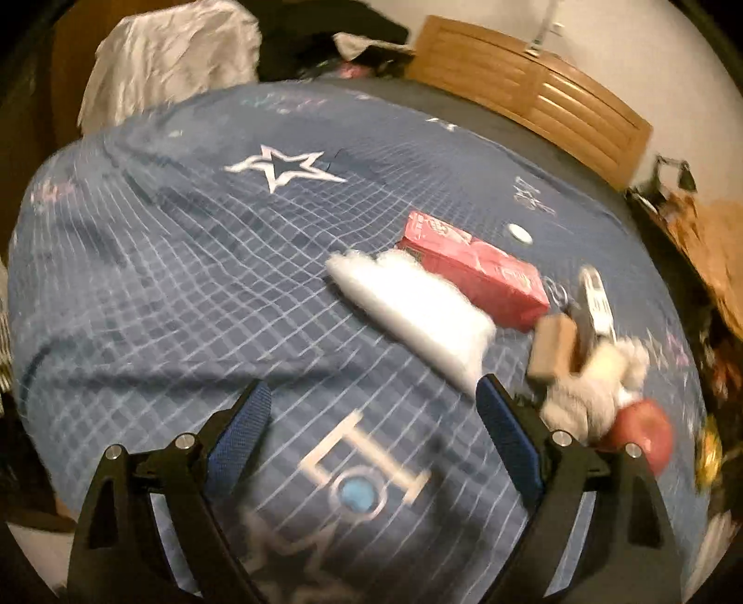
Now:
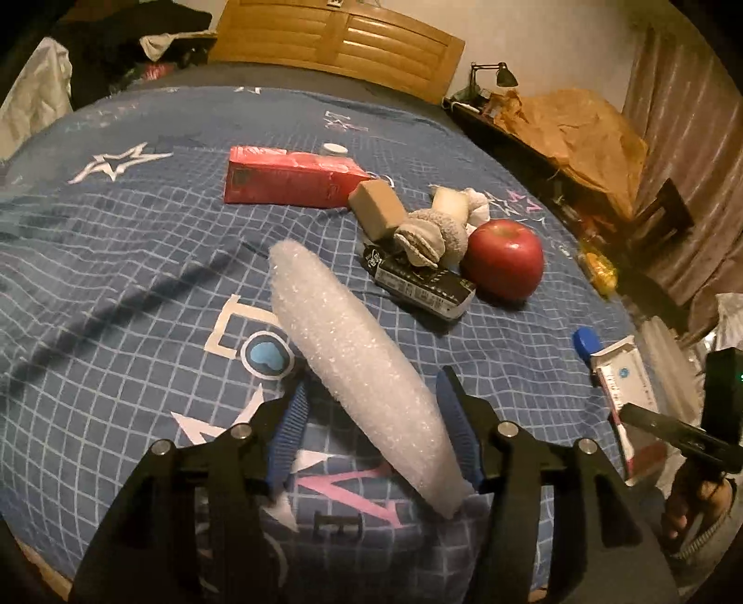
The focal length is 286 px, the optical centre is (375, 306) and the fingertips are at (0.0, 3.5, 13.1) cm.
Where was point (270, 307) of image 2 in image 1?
[387, 443]
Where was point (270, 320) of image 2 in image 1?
[379, 459]
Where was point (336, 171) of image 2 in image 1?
[518, 287]
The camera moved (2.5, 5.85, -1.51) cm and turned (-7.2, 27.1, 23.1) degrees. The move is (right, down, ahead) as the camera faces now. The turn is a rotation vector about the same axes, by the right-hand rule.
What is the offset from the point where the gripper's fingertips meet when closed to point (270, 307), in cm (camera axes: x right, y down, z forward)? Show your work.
Same point in image 1: (387, 443)
Lens distortion: too large to triangulate
Depth ≈ 15.6 cm
Right of the camera ≈ -6.0 cm
Down from the camera ≈ 0.0 cm
From the fingertips = (right, down, depth) - fingertips = (-6.0, 0.0, 15.6) - (0.0, 3.5, 13.1) = (-6.0, -3.5, 2.5) cm
Between the fingers? no
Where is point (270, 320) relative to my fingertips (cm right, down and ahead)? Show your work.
Same point in image 1: (379, 459)
Lens distortion: too large to triangulate
Depth ≈ 15.0 cm
Right of the camera ≈ -5.8 cm
Down from the camera ≈ 0.8 cm
From the fingertips = (right, down, depth) - fingertips = (-5.8, 0.8, 15.0) - (0.0, 3.5, 13.1) = (-5.8, -2.7, 1.9) cm
Between the fingers? no
